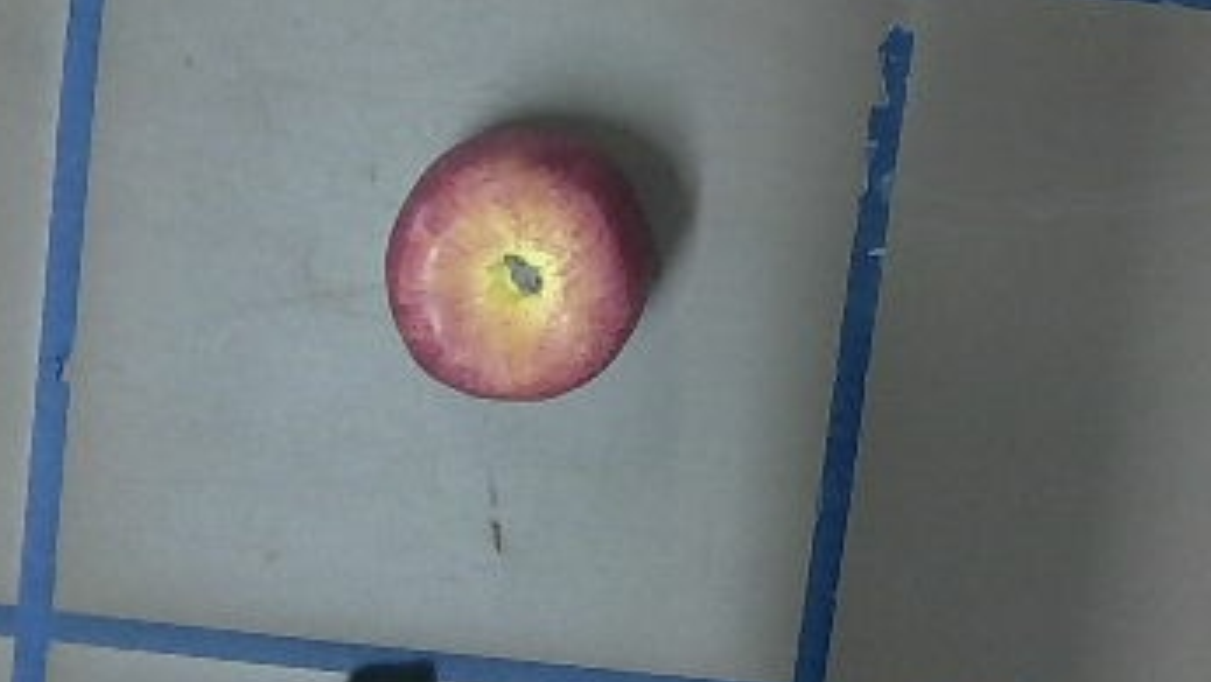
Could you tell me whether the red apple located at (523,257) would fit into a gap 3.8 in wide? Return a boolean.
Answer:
True
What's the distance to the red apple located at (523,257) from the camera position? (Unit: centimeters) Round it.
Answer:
~43 cm
